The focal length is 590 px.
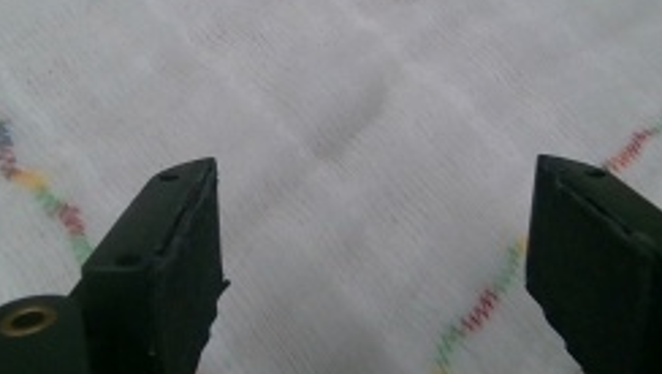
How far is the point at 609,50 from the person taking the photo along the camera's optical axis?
0.195 meters

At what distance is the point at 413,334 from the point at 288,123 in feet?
0.225

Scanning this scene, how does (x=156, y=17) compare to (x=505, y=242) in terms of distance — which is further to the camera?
(x=156, y=17)

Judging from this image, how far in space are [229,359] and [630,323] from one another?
9.5 cm

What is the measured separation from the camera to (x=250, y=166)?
164 millimetres

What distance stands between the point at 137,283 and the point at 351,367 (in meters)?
0.087

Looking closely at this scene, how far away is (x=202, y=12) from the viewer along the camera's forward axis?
18.9 cm

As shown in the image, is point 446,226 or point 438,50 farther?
point 438,50

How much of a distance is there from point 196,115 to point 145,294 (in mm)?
111

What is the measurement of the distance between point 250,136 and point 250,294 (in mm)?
46

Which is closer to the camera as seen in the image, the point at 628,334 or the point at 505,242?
the point at 628,334

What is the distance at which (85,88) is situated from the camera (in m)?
0.172

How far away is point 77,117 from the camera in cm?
16.7

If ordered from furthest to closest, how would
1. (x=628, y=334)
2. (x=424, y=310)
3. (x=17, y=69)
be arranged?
(x=17, y=69), (x=424, y=310), (x=628, y=334)

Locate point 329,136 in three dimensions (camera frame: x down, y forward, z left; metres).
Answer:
(-0.015, 0.171, 0.000)

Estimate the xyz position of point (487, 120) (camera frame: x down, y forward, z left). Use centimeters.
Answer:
(-2.0, 17.8, -4.7)

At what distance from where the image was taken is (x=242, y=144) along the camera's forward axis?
16.7 centimetres

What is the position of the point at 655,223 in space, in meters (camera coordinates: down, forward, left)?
(0.005, 0.074, -0.041)

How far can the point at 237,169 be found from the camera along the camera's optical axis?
0.163 m

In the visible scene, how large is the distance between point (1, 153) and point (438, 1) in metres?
0.144

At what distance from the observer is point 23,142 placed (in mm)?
163

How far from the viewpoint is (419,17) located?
195 mm

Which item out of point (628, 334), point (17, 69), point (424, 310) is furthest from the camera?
point (17, 69)
